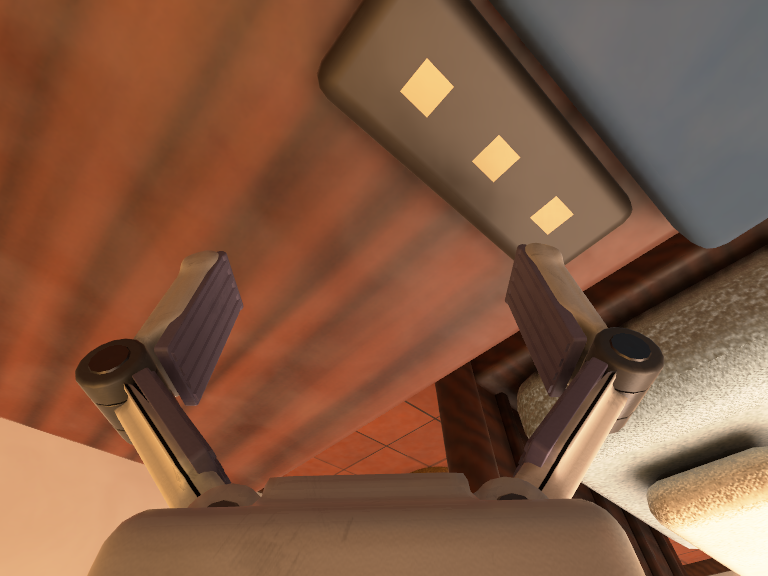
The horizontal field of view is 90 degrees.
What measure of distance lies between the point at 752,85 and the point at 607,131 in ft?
0.129

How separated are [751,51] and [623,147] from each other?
3.7 cm

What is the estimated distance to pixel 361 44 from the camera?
116 mm

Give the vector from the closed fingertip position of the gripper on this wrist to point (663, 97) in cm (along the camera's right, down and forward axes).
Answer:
(8.9, -5.3, -1.9)

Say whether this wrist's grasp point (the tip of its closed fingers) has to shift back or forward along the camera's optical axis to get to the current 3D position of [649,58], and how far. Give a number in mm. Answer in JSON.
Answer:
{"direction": "back", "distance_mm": 26}

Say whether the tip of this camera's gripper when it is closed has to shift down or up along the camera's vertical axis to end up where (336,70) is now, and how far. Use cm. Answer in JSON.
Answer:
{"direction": "up", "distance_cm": 6.3}

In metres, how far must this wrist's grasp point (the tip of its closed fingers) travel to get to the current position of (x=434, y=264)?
0.060

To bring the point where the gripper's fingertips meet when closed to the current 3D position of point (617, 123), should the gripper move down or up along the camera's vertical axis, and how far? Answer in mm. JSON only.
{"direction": "up", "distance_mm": 48}

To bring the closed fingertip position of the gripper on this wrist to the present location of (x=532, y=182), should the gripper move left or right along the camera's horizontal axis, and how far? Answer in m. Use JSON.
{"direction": "right", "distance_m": 0.059}

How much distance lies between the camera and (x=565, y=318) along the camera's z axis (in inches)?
3.94

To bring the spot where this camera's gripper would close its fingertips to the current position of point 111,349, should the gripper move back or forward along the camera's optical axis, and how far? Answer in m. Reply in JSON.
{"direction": "back", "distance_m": 0.044}

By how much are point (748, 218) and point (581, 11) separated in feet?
0.344

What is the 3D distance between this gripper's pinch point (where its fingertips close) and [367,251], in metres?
0.048

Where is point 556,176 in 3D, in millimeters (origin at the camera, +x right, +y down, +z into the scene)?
(64, -41, 143)

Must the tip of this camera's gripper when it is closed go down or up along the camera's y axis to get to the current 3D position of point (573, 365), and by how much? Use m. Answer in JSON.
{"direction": "down", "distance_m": 0.025}

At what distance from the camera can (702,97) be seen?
4.62 inches

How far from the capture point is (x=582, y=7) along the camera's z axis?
10.3 cm

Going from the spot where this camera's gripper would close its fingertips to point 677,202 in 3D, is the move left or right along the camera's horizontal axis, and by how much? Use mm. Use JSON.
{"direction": "right", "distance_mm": 111}

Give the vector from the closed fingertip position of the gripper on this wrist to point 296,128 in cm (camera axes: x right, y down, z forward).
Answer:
(-3.0, -5.6, 1.1)

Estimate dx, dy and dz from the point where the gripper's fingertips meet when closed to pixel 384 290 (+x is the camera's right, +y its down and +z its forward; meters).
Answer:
(0.004, 0.006, 0.062)
